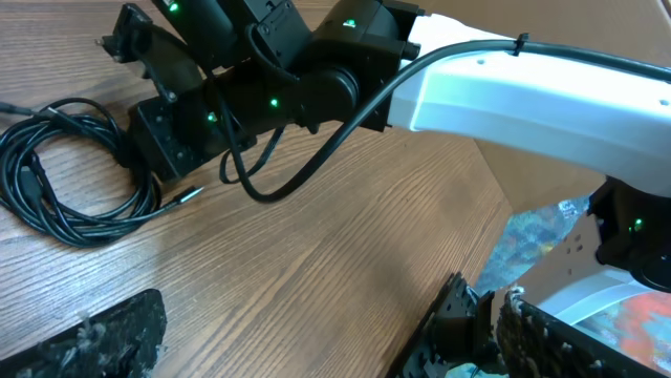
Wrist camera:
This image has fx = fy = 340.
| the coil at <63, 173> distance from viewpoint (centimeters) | 31 |
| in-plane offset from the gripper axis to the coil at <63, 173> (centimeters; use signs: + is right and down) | -25, 5 |
